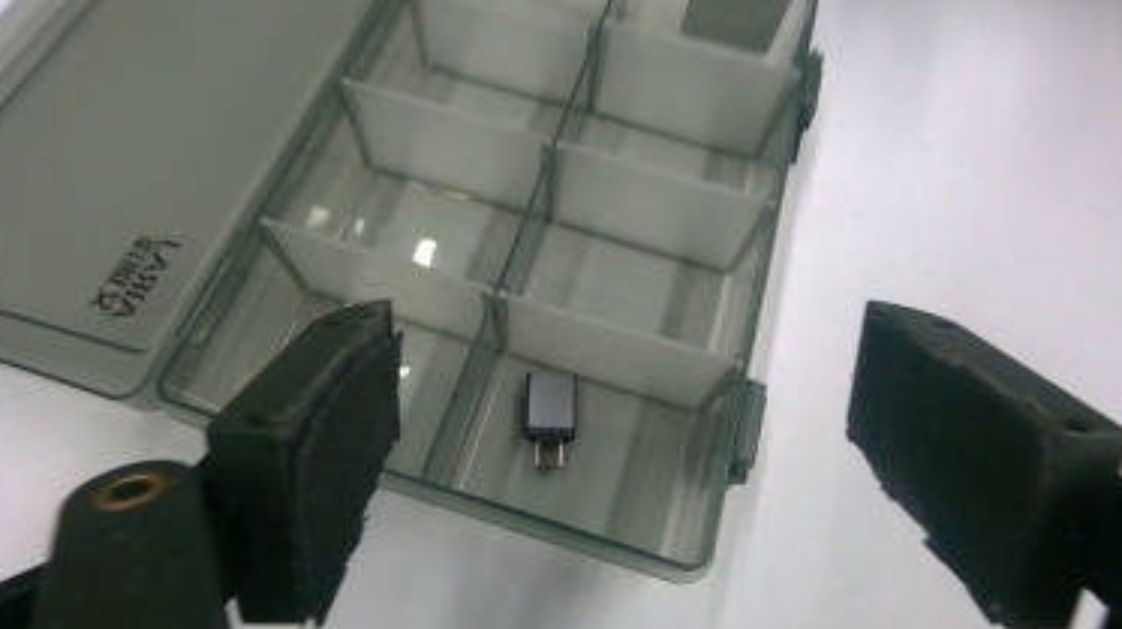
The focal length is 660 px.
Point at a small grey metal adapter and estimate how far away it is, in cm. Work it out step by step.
Pixel: (548, 416)
Endpoints: (550, 371), (550, 467)
Size in the image = 467 - 371 = 96 px
Real size ~ 2.7 cm
Distance from the camera = focal length * real size / size in the image = 660 * 2.7 / 96 = 18.6 cm
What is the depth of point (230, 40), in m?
0.238
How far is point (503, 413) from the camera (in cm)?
19.1
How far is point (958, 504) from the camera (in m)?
0.075
